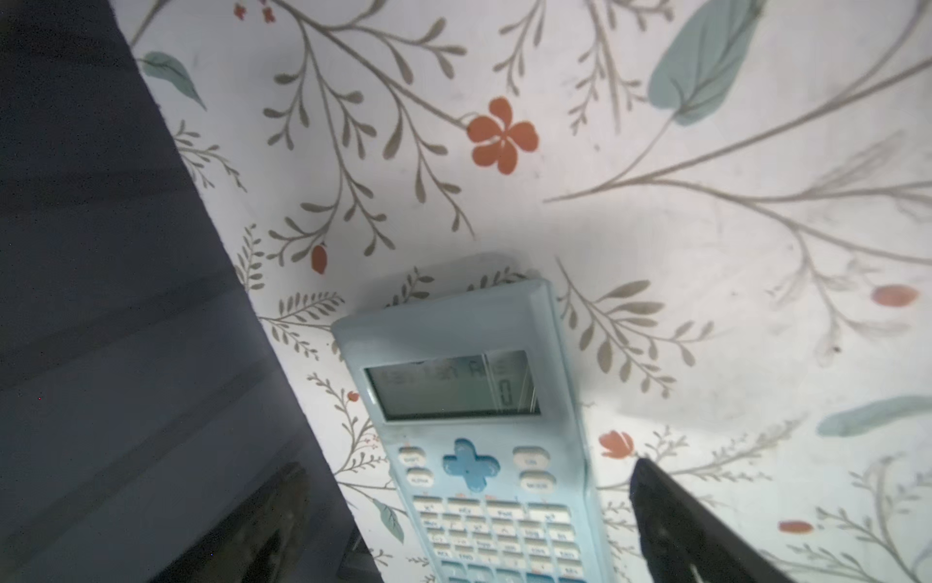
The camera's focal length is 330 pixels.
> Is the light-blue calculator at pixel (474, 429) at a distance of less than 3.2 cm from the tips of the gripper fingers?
Yes
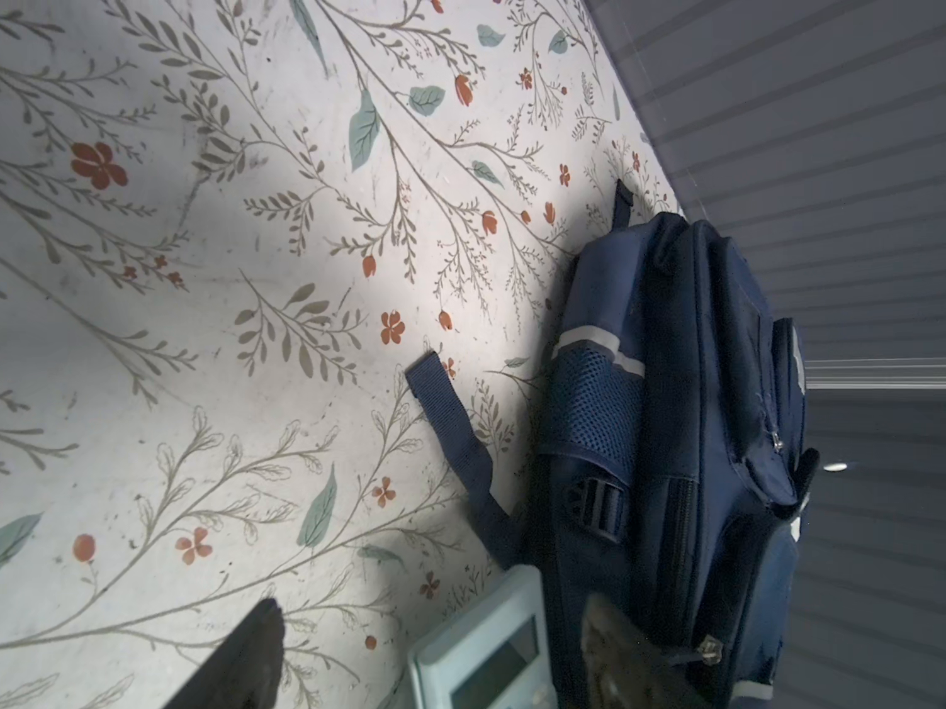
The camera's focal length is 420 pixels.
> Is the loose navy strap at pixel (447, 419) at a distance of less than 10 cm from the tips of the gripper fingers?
No
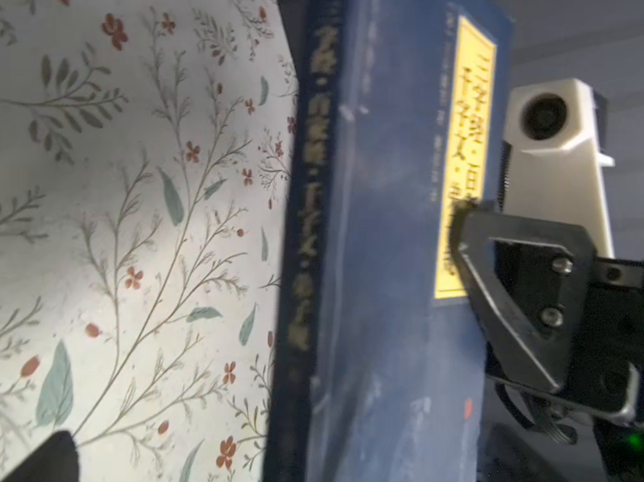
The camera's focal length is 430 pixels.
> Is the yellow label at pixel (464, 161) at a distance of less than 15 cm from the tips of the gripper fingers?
Yes
